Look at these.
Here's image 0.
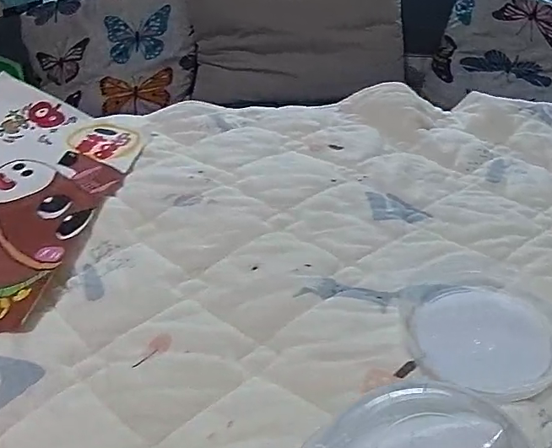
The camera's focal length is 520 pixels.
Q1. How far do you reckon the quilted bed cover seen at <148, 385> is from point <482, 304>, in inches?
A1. 7.5 in

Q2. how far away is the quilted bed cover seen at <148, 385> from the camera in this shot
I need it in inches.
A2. 9.9 in

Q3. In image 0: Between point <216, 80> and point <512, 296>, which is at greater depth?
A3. point <216, 80>

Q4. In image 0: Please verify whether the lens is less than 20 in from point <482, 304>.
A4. yes

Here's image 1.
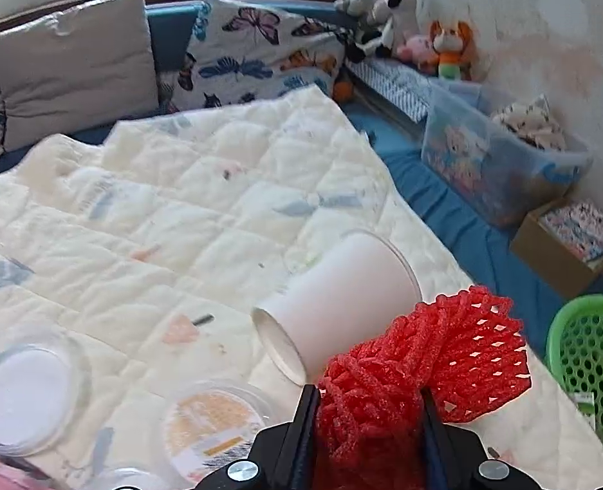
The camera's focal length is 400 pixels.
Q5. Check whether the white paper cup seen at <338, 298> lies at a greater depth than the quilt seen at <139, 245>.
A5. no

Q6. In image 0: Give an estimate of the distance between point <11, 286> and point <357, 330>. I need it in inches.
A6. 9.3 in

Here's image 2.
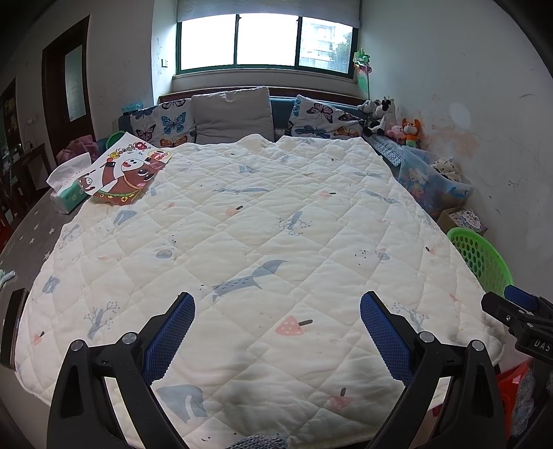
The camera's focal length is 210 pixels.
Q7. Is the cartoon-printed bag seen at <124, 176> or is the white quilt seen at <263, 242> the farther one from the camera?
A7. the cartoon-printed bag

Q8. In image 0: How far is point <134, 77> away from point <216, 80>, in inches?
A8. 9.5 in

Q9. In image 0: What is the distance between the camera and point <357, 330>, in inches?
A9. 10.6 in

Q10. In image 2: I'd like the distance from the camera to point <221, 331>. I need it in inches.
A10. 7.7 in

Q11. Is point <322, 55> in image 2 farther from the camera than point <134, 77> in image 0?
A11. yes

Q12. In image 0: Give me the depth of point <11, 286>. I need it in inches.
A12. 12.8 in

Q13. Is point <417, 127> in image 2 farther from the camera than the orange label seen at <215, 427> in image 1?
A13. yes

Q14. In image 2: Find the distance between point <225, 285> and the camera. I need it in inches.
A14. 9.3 in

